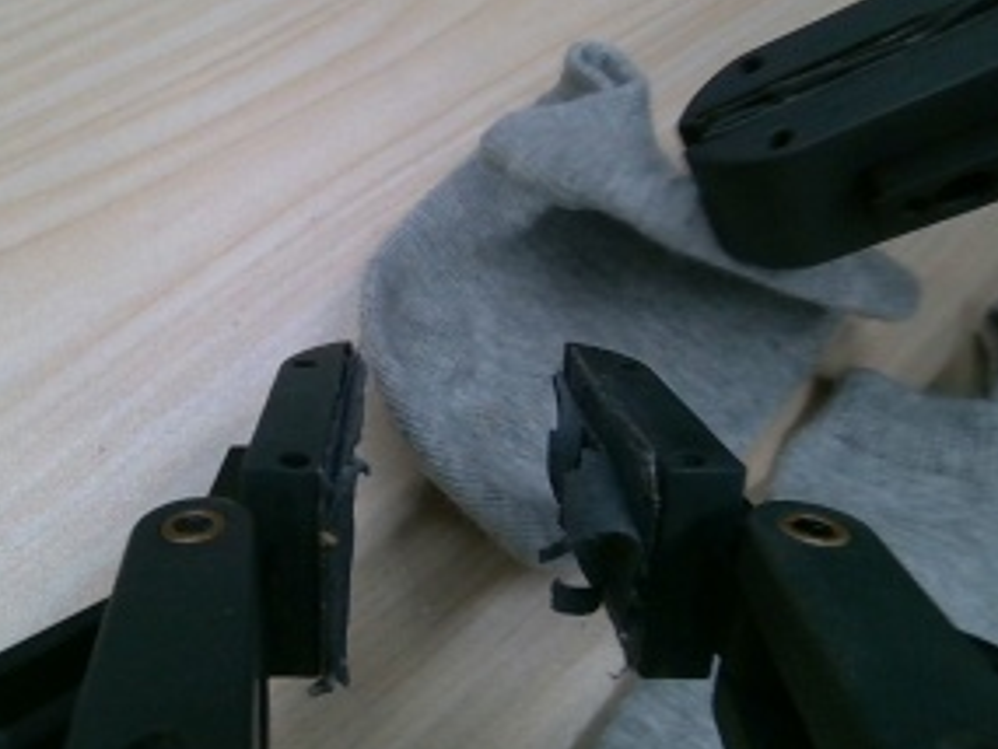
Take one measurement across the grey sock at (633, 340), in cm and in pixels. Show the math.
Actual size ≈ 7.3 cm
Endpoints: (460, 167), (742, 449)
Apparent size = sqrt((742 - 460)^2 + (449 - 167)^2) = 399 px
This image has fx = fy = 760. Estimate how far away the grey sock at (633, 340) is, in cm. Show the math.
Depth = focal length * actual size / apparent size = 760 * 7.3 / 399 = 13.9 cm
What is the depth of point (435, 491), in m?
0.123
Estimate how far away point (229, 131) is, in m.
0.163
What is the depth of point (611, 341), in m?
0.136
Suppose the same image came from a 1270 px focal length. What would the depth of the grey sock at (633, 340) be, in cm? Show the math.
Depth = focal length * actual size / apparent size = 1270 * 7.3 / 399 = 23.2 cm
